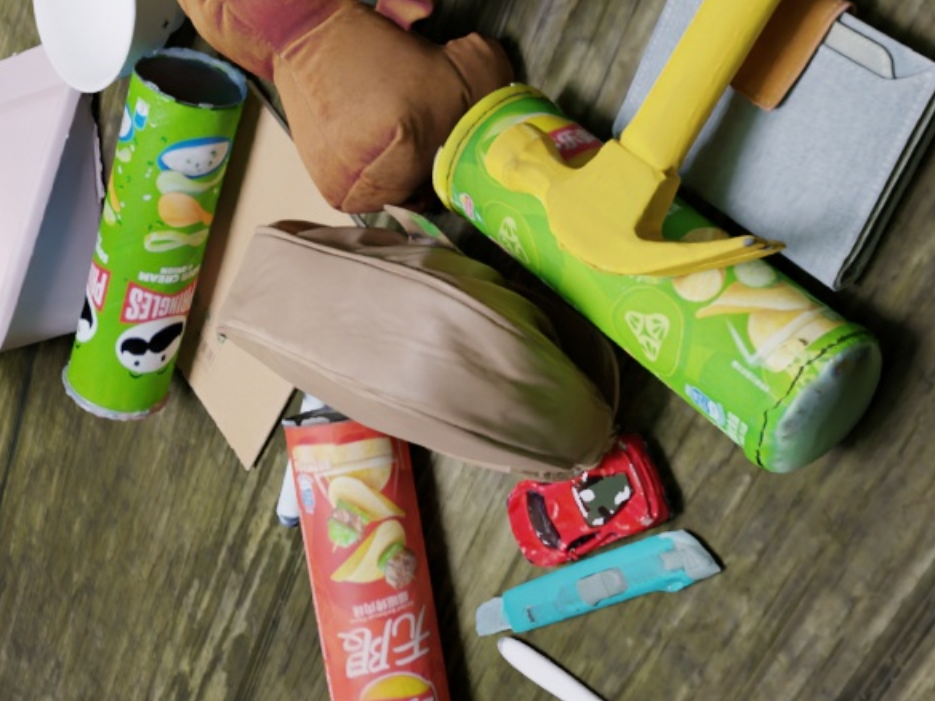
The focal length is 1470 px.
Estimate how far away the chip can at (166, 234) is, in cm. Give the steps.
Edges: (196, 50), (100, 418)
True span across the line of sight ≈ 23.9 cm
Span in pixels = √((196 − 100)² + (418 − 50)²) = 380 px
Distance from the camera = focal length × true span / span in pixels = 1470 × 23.9 / 380 = 92.5 cm
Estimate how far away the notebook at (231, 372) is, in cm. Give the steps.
Edges: (253, 91), (243, 467)
True span across the line of sight ≈ 23.6 cm
Span in pixels = √((253 − 243)² + (467 − 91)²) = 376 px
Distance from the camera = focal length × true span / span in pixels = 1470 × 23.6 / 376 = 92.3 cm
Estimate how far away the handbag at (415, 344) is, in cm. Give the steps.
Edges: (249, 240), (613, 444)
True span across the line of sight ≈ 20.2 cm
Span in pixels = √((613 − 249)² + (444 − 240)²) = 417 px
Distance from the camera = focal length × true span / span in pixels = 1470 × 20.2 / 417 = 71.2 cm
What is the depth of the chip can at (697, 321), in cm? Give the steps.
Edges: (451, 132), (856, 426)
True span across the line of sight ≈ 22.1 cm
Span in pixels = √((856 − 451)² + (426 − 132)²) = 500 px
Distance from the camera = focal length × true span / span in pixels = 1470 × 22.1 / 500 = 65.0 cm
